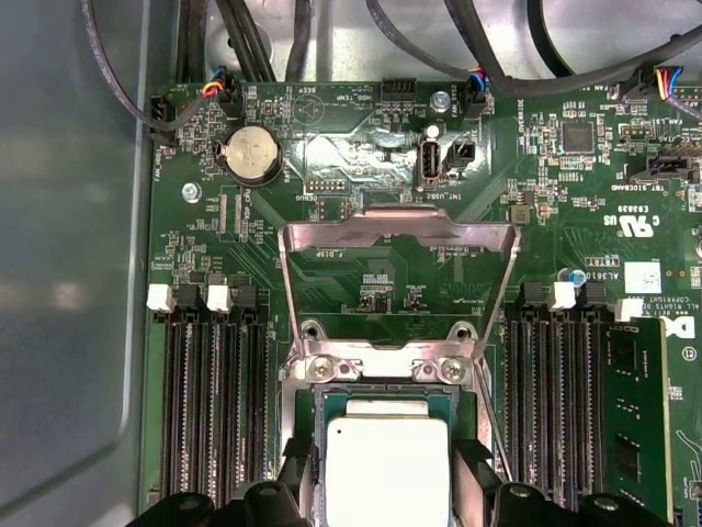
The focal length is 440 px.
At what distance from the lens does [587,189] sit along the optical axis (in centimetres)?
16.2

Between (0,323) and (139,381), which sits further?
(139,381)

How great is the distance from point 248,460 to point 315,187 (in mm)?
103

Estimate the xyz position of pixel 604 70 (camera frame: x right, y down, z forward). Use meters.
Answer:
(0.093, -0.073, 0.157)

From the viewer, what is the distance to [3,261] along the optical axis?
0.102m

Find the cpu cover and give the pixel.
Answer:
(330, 233)

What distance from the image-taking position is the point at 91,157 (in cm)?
13.5

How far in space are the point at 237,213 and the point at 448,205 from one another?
80 mm

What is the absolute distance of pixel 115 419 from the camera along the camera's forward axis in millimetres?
148

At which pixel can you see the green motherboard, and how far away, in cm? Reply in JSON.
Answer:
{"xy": [330, 144], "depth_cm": 16.6}

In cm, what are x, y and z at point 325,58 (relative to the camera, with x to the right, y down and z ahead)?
(-1.1, -9.0, 18.4)

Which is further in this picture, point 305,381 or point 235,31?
point 235,31

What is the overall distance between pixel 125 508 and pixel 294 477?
3.22 inches

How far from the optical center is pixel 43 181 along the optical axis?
0.377 ft

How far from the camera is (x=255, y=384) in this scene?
15.8 cm

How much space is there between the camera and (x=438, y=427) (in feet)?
0.477

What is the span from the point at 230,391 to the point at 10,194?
0.091 m

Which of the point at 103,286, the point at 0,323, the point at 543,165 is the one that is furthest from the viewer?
the point at 543,165

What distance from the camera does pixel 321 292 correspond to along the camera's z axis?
16.2 centimetres
